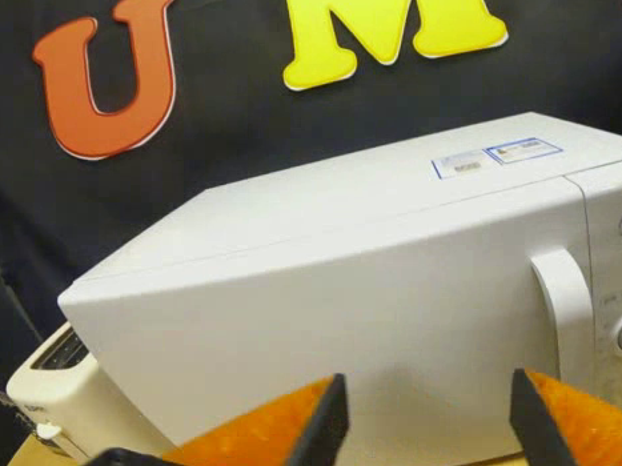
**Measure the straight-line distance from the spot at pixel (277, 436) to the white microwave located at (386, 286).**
105mm

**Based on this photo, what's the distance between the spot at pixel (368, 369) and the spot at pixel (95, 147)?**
610mm

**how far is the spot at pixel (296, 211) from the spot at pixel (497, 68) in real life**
455mm

